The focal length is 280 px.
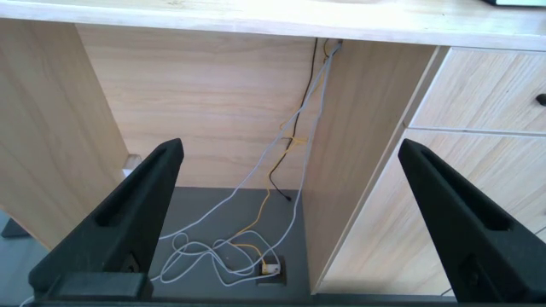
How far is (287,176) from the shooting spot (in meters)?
1.257

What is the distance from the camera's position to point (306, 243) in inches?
45.18

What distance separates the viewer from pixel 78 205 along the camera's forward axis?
85.2 cm

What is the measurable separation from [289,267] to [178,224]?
49.1cm

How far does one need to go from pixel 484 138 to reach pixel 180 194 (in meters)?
1.158

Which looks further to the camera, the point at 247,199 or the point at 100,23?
the point at 247,199

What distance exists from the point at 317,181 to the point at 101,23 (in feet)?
2.615

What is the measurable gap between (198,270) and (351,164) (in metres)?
0.756

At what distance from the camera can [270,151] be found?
1158 mm

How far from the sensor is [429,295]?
94.8 cm

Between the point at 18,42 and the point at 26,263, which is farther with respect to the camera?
the point at 26,263

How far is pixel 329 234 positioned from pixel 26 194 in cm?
77.1

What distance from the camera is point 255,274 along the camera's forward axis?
3.582ft

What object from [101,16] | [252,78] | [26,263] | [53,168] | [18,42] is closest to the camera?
[101,16]

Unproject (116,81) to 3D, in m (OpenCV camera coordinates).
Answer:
(-0.518, -0.259, 0.936)

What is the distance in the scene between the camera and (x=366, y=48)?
23.93 inches

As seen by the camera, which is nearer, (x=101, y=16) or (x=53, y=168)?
(x=101, y=16)

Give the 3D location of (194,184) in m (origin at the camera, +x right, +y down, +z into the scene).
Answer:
(-0.371, 0.114, 1.329)

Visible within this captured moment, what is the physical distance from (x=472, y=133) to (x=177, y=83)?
2.722 ft

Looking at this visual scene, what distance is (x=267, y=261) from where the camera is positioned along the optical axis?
44.23 inches

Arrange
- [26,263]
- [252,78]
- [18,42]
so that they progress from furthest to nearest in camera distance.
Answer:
[26,263] → [252,78] → [18,42]

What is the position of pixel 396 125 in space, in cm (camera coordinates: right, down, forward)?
(19.5, -5.5, 45.8)

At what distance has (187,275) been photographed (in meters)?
1.080
